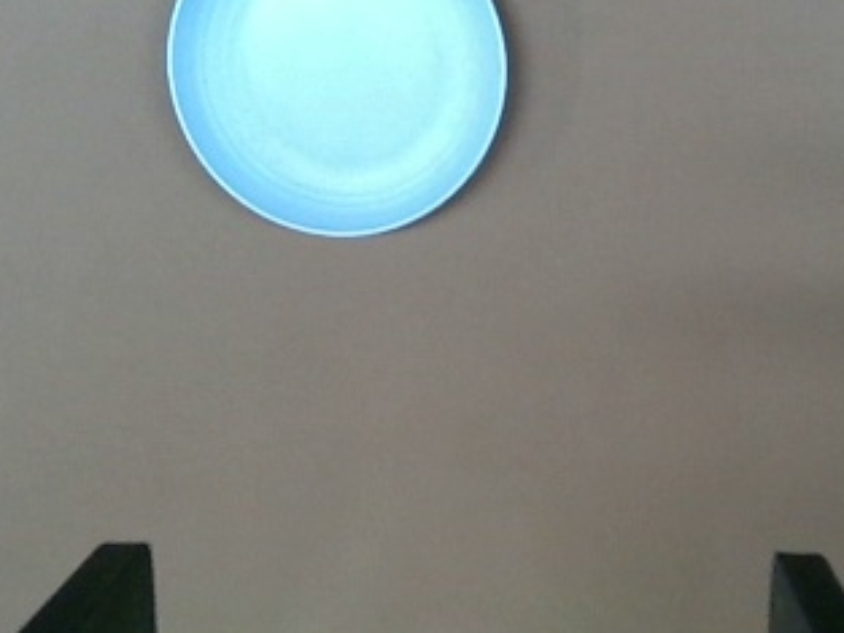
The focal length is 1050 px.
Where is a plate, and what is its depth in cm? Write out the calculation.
Position in the image: (338, 57)
Edges: (168, 64), (505, 64)
Apparent size = 505 - 168 = 337 px
True size: about 19.9 cm
Distance from the camera = focal length * true size / apparent size = 1050 * 19.9 / 337 = 62.0 cm
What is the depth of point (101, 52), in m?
0.636
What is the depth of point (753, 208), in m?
0.643
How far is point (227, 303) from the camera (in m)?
0.670
